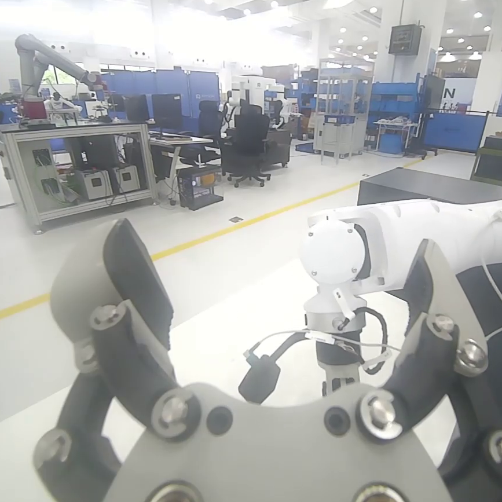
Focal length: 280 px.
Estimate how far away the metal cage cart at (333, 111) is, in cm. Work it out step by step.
Physical span ≈ 109.1 cm
Endpoints: (315, 109), (367, 115)
Apparent span = sqrt((367 - 315)^2 + (115 - 109)^2) = 52 px
Depth = focal length * physical span / apparent span = 280 * 109.1 / 52 = 587.5 cm
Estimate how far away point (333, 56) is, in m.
6.760
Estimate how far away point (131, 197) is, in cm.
308.1
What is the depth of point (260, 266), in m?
2.149
